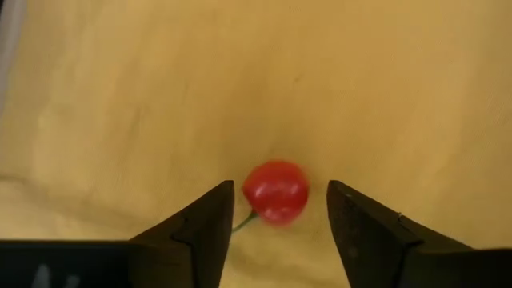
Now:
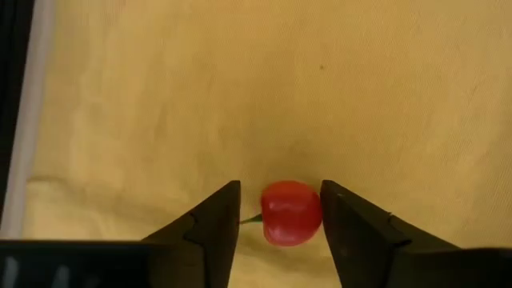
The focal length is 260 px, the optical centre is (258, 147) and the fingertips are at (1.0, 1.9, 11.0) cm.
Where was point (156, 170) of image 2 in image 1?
[126, 171]
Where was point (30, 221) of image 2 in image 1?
out of view
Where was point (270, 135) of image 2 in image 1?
[248, 138]
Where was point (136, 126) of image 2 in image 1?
[107, 127]
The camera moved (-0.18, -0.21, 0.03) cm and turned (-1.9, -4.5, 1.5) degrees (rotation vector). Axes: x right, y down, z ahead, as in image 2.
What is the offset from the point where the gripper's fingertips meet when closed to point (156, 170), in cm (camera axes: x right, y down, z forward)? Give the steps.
Match in image 1: (126, 171)
Lens distortion: small
Without the rotation = (126, 171) rotated by (1.9, 4.5, -1.5) degrees = (152, 165)
Disparity in y = 165 − 170 = -5 px, too small to triangulate
Depth ≈ 11.9 cm
Right of the camera = (x − centre x) × depth / focal length = (156 − 258) × 11.9 / 260 = -4.7 cm
Down from the camera = (y − centre y) × depth / focal length = (170 − 147) × 11.9 / 260 = 1.1 cm
From the fingertips = (right, down, depth) − fingertips = (-4.7, 1.1, 11.9) − (1.0, 1.9, 11.0) = (-5.7, -0.8, 0.9) cm
Is that point where the fingertips would close? no
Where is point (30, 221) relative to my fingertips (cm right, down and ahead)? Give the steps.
Match in image 1: out of view, so can't triangulate
Depth ≈ 12.7 cm
Right of the camera ≈ -11.3 cm
Down from the camera ≈ 3.7 cm
From the fingertips = (right, down, depth) − fingertips = (-11.3, 3.7, 12.7) − (1.0, 1.9, 11.0) = (-12.3, 1.8, 1.7) cm
Is that point where the fingertips would close? no
